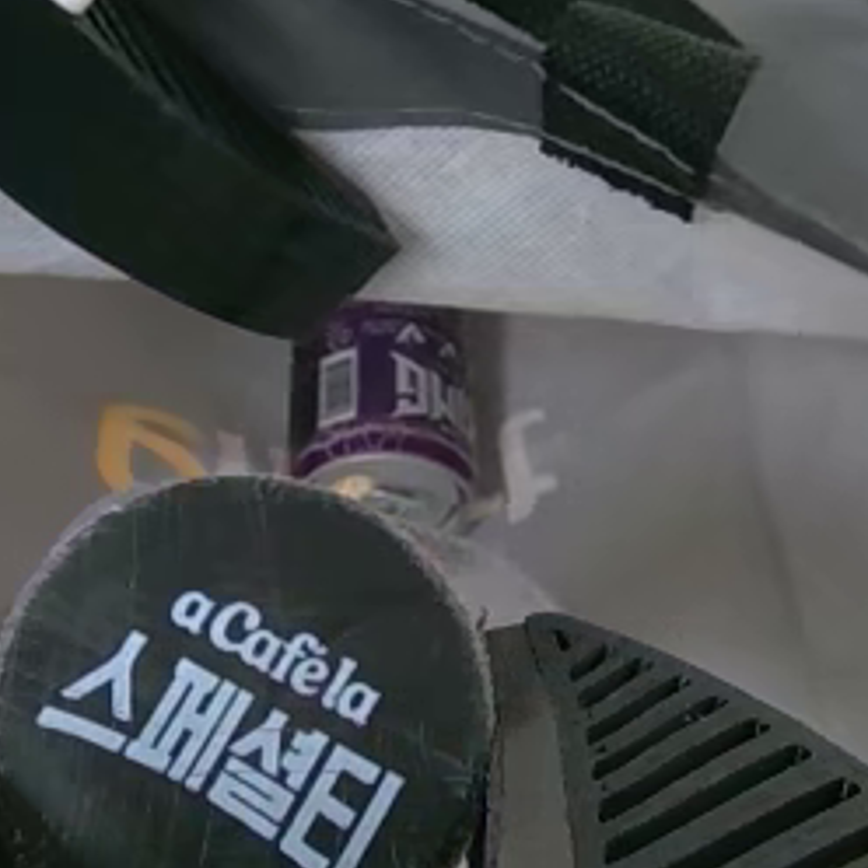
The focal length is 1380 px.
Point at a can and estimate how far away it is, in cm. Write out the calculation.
Pixel: (376, 400)
Edge pixels: (292, 416), (470, 416)
Size in the image = 470 - 292 = 178 px
Actual size: about 5.3 cm
Distance from the camera = focal length * actual size / size in the image = 1380 * 5.3 / 178 = 41.1 cm
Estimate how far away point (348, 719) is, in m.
0.099
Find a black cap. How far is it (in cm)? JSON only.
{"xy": [236, 701], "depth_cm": 9.9}
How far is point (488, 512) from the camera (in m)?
0.424
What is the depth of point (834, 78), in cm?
28.3
